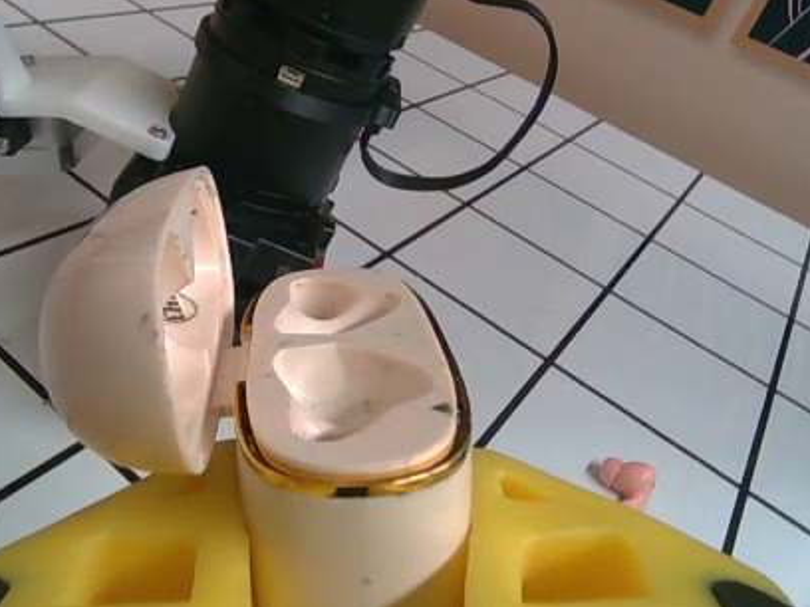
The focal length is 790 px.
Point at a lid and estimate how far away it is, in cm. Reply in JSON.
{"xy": [141, 296], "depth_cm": 6.6}
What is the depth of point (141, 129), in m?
0.233
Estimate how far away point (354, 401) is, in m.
0.079
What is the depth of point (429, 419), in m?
0.070
